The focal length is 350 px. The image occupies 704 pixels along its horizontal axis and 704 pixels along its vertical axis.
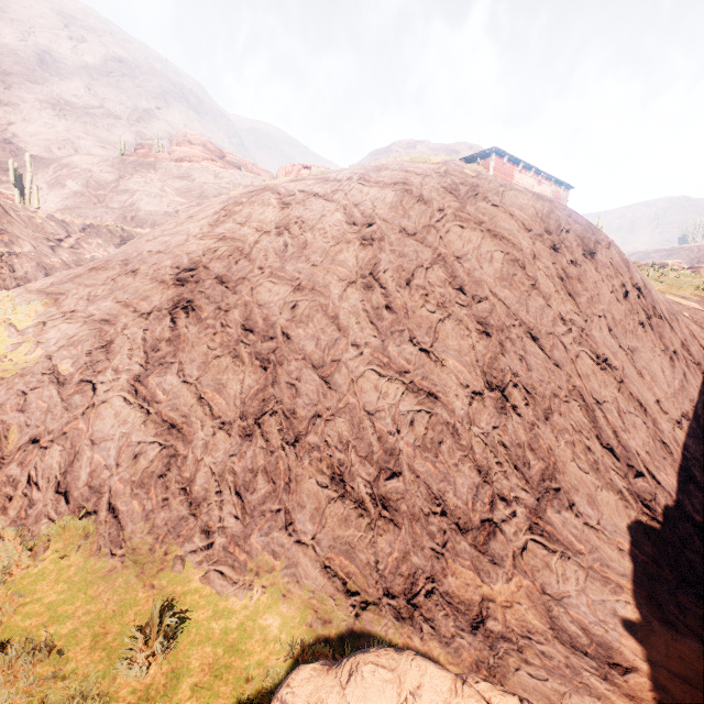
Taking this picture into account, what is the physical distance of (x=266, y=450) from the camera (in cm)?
546

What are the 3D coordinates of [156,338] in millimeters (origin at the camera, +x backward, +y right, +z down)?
(-6809, -3777, -266)

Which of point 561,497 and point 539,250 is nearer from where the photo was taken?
point 561,497

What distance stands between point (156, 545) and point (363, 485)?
2.83 metres

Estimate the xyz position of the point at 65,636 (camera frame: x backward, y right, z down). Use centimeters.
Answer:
(-353, -287, 285)

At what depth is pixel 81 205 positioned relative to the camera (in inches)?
1656

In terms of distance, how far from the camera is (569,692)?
3400 mm

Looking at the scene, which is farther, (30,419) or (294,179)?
(294,179)

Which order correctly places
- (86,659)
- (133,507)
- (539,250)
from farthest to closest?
(539,250) > (133,507) > (86,659)

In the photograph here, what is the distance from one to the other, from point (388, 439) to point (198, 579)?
313cm

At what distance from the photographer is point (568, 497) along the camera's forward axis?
543 cm

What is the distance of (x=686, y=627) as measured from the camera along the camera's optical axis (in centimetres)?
432

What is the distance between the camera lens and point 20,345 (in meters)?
6.96

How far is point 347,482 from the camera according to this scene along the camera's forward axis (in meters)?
5.22

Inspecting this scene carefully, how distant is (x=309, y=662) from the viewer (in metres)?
3.48

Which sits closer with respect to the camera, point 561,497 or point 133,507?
point 133,507

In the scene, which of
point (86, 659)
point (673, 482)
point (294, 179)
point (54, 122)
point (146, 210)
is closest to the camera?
point (86, 659)

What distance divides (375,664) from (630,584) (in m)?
4.73

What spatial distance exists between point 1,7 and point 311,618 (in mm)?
123890

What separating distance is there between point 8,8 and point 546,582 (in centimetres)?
12466

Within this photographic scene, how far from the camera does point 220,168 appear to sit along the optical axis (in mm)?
49344

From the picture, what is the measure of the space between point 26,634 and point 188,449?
8.03 feet

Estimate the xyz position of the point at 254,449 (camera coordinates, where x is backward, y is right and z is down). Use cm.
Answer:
(-547, -151, 151)
